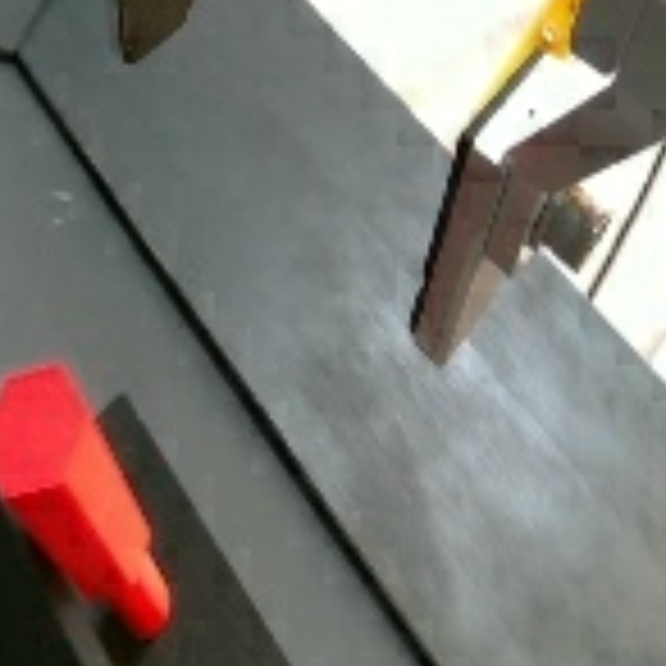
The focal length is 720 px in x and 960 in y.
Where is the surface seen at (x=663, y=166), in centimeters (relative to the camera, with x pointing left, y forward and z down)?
(-22.7, 52.3, -8.7)

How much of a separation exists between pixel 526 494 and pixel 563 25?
0.252 meters

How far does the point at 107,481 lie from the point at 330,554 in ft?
0.751

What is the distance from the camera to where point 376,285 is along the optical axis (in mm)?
438

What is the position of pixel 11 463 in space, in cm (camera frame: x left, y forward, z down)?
(6.1, 13.1, 1.9)

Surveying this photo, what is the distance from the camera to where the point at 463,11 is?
56.9 cm

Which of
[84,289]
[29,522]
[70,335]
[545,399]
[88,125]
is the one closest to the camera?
[29,522]

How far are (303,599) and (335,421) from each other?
9.4 centimetres

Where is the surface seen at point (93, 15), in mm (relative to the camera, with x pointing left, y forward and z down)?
(172, 491, -172)

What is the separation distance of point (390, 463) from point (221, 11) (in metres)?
0.280

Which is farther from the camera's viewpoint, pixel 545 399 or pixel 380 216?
pixel 380 216

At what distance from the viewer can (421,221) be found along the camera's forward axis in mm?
463

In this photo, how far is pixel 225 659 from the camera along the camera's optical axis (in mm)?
217

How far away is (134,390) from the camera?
12.96 inches

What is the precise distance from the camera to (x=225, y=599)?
0.223 m

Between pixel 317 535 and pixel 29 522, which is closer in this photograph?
pixel 29 522

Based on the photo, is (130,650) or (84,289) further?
(84,289)

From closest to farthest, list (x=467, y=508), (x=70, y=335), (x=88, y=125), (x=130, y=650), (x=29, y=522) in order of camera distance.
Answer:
(x=29, y=522), (x=130, y=650), (x=70, y=335), (x=467, y=508), (x=88, y=125)

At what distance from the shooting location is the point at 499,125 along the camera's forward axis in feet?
0.344

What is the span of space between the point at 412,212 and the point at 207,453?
194mm

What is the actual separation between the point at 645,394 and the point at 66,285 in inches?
12.87

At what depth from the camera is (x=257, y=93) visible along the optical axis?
48.6cm

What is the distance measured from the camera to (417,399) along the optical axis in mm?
412
